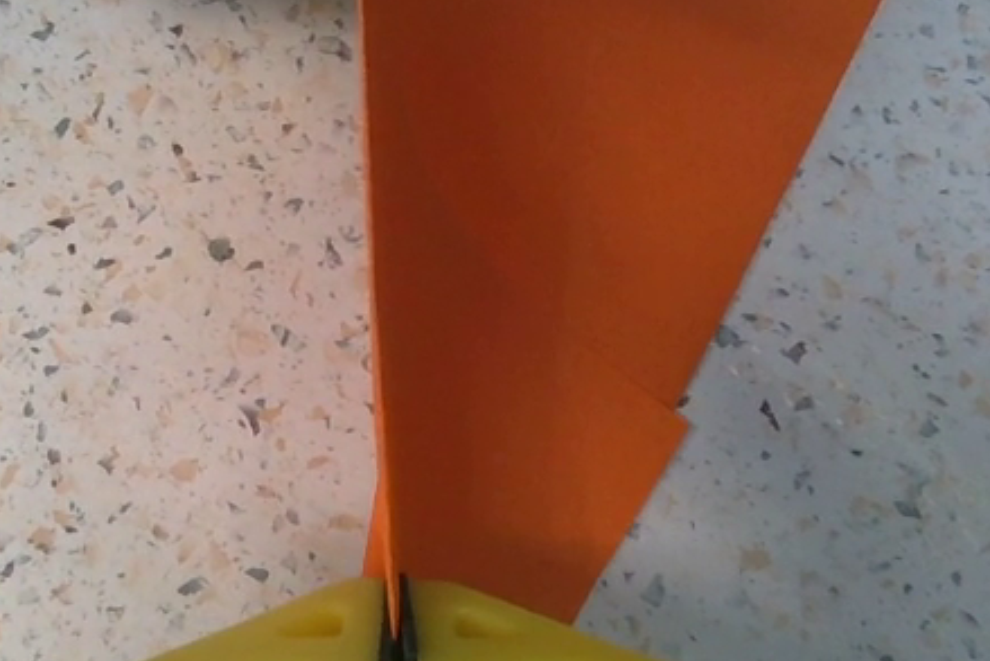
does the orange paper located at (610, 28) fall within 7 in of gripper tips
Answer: yes
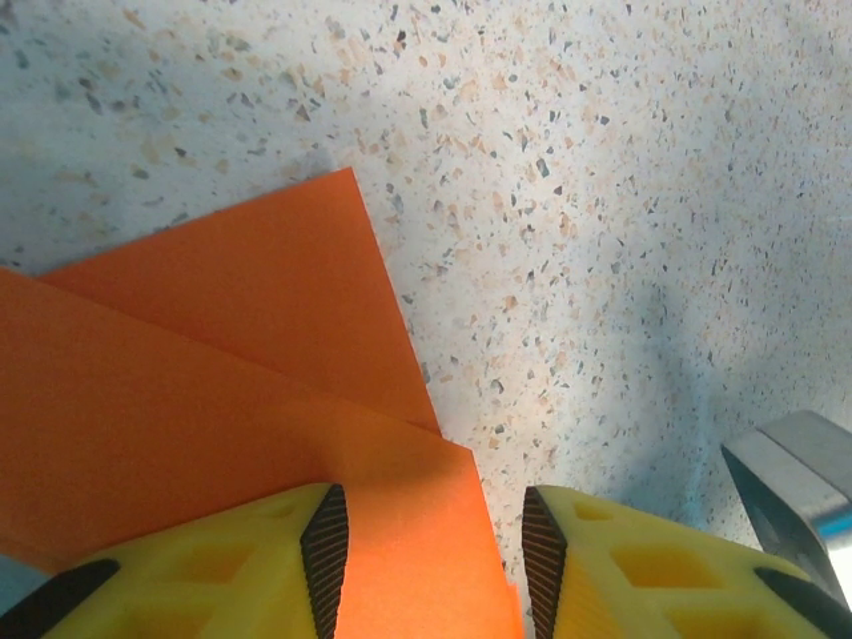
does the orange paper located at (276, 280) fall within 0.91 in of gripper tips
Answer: no
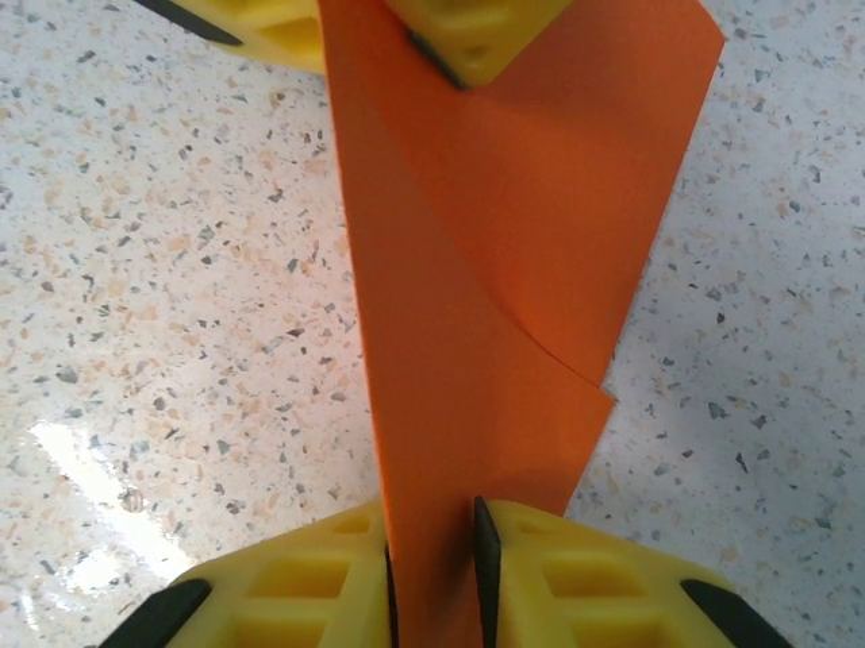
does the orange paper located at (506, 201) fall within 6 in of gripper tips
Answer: yes
